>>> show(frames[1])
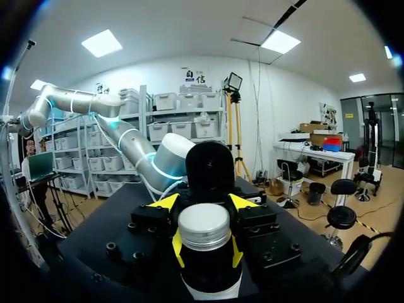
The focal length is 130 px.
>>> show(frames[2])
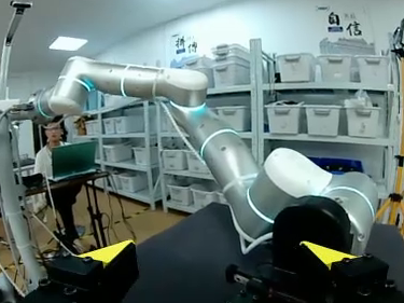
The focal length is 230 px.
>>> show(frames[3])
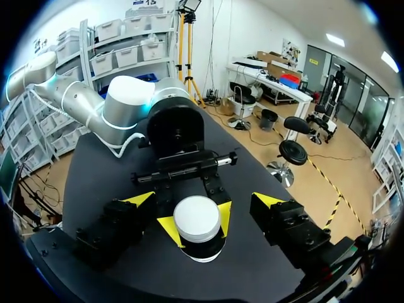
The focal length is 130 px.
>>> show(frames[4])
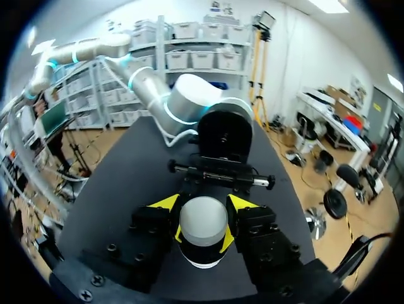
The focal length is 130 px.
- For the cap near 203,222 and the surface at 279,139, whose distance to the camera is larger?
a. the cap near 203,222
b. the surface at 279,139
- b
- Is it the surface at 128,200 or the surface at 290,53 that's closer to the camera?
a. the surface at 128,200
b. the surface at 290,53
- a
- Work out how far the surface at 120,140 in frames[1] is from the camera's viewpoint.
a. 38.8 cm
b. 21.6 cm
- a
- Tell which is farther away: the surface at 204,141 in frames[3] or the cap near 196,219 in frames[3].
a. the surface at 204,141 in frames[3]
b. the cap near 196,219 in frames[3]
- a
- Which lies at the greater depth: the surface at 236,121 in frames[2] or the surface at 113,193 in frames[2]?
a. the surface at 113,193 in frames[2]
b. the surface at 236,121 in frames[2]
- a
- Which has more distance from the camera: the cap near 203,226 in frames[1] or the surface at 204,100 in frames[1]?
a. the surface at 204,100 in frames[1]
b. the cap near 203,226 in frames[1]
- a
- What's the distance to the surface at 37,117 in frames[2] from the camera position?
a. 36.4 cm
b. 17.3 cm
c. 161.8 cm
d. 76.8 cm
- d
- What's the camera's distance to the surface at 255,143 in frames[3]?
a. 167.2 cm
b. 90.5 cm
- a
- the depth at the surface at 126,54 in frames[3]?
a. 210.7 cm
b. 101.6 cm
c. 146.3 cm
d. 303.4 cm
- b
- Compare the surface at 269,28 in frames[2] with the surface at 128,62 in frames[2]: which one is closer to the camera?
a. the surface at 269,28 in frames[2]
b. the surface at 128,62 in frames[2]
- a
